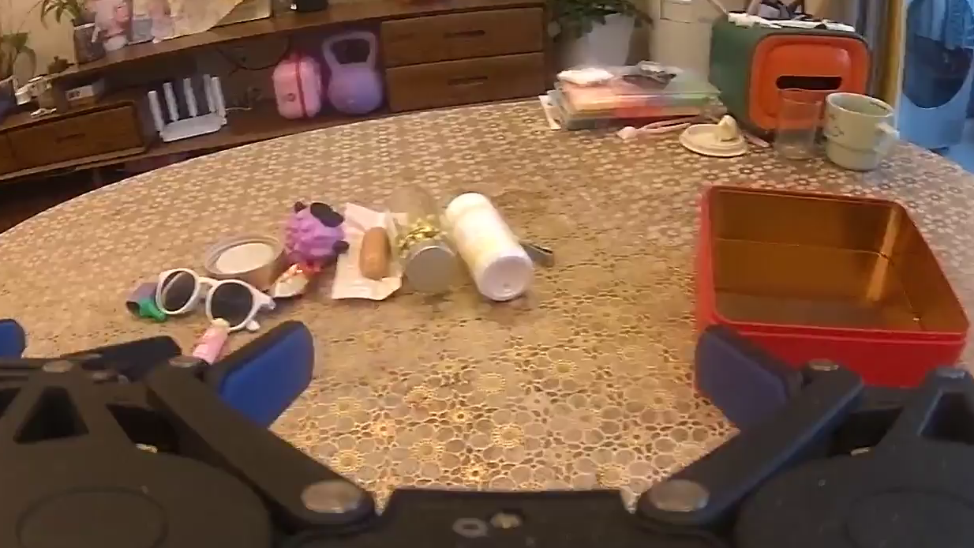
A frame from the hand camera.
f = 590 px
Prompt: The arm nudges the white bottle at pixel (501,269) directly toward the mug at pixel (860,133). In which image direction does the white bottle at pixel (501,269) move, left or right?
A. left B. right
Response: B. right

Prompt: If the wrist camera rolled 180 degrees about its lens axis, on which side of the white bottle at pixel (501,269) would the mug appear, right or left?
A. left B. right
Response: A. left

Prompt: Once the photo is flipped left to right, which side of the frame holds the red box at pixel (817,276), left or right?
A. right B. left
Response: B. left

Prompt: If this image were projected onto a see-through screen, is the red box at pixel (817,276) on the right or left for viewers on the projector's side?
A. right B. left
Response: A. right

